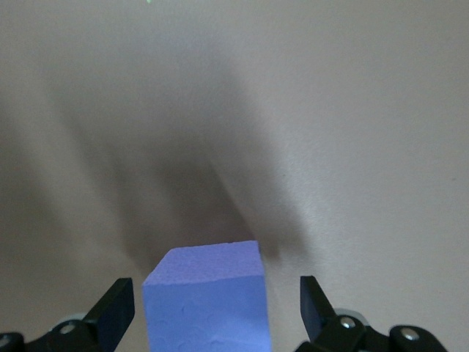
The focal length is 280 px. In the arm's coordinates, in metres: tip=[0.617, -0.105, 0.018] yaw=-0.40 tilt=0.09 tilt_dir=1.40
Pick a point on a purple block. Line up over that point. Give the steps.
Purple block: at (208, 301)
Spot straight below the gripper: (217, 280)
Gap right in the image ≈ -0.002 m
Gap up in the image ≈ 0.004 m
Image right, in the arm's axes = (cos(yaw), sin(yaw)) = (cos(-0.40), sin(-0.40)) = (0.921, -0.389)
Image up, in the arm's axes = (-sin(yaw), cos(yaw)) = (0.389, 0.921)
Move = gap right × image right + gap up × image up = -0.002 × (0.921, -0.389) + 0.004 × (0.389, 0.921) = (0.000, 0.004) m
Target = tip + move = (0.617, -0.105) + (0.000, 0.004) = (0.617, -0.101) m
Length of the move = √(0.000² + 0.004²) = 0.004 m
Lined up before moving (within 0.02 m)? 0.004 < 0.02, so yes
